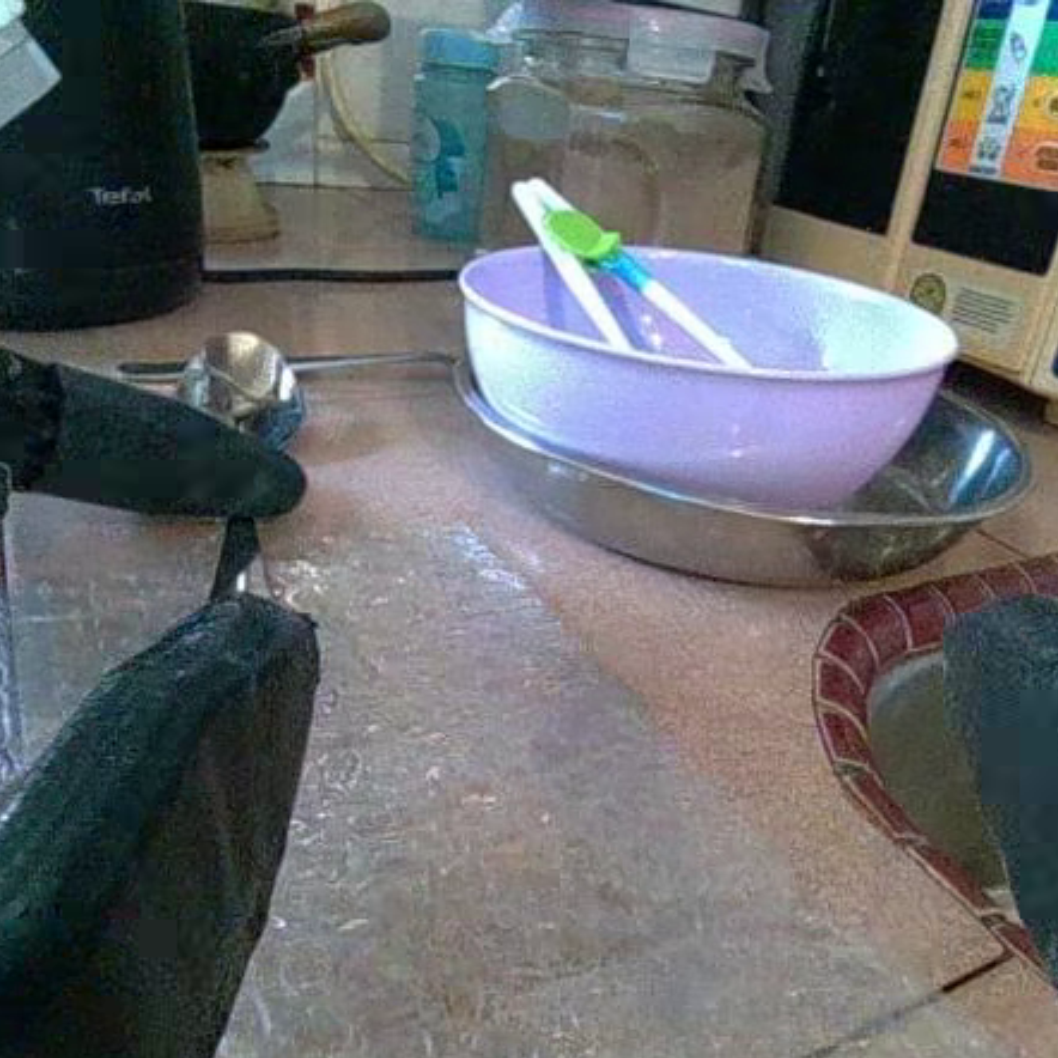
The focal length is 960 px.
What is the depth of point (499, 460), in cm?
32.7
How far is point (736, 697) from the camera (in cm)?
22.0
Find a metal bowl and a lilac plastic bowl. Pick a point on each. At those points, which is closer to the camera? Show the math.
Metal bowl: at (961, 472), depth: about 31.3 cm
Lilac plastic bowl: at (791, 432), depth: about 23.6 cm
Comparison: 23.6 < 31.3
Closer to the camera: lilac plastic bowl
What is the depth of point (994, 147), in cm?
40.6
